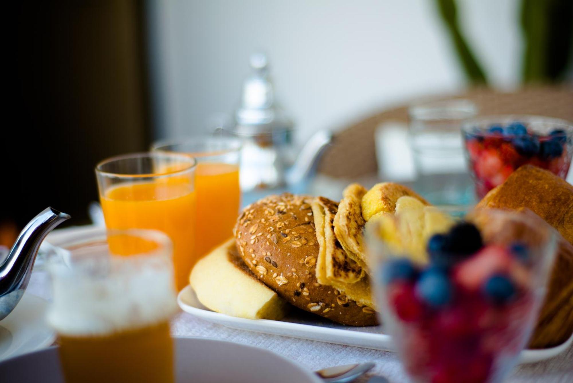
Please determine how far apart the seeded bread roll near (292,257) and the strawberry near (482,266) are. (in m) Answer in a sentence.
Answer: The strawberry near (482,266) lies at a distance from the seeded bread roll near (292,257) of about 0.163 meters.
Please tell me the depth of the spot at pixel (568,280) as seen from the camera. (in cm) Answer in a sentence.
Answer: The spot at pixel (568,280) appears at a camera distance of 47.2 centimeters.
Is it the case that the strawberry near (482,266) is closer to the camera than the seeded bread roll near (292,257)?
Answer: Yes
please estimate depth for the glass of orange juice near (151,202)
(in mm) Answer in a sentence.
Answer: The z-distance from the camera to the glass of orange juice near (151,202) is 589 millimeters.
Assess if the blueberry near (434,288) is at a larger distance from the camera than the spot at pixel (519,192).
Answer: No
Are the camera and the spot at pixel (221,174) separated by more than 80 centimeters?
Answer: No
